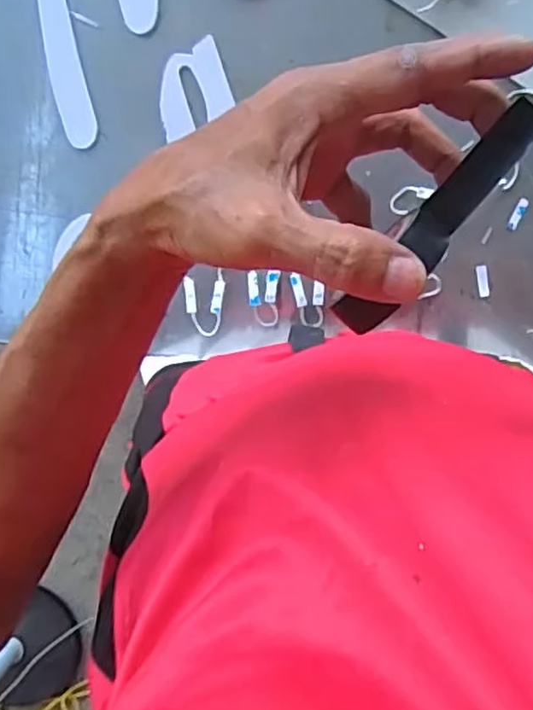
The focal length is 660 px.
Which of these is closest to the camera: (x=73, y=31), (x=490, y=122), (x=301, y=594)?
(x=490, y=122)

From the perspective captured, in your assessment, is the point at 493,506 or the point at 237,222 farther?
the point at 493,506

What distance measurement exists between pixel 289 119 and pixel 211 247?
0.06 m

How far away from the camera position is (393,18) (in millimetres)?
481

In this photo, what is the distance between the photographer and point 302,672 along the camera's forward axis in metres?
0.25

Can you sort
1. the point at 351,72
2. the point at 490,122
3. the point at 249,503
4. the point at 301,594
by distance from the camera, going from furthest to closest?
1. the point at 249,503
2. the point at 301,594
3. the point at 490,122
4. the point at 351,72

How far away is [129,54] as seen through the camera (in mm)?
507

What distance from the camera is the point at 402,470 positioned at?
0.953ft

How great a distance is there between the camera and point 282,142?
23.7 cm

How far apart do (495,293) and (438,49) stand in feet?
1.07

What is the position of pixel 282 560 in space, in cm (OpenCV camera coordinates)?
(0.7, 8.6, 29.3)

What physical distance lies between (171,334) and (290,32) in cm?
26.3

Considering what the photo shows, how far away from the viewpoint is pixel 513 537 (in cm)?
26.6

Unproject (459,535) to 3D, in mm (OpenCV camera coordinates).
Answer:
(77, 71, 266)

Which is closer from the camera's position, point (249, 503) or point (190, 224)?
point (190, 224)

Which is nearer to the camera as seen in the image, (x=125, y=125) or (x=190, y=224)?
(x=190, y=224)

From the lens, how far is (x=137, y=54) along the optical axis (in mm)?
506

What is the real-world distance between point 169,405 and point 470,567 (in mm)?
248

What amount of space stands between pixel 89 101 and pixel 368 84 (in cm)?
35.4

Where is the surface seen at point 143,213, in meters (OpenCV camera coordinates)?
(-0.046, -0.054, 0.252)

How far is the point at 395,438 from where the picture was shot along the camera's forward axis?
0.30m

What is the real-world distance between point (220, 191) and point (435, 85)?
9.1cm

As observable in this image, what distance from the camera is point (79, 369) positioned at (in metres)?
0.29
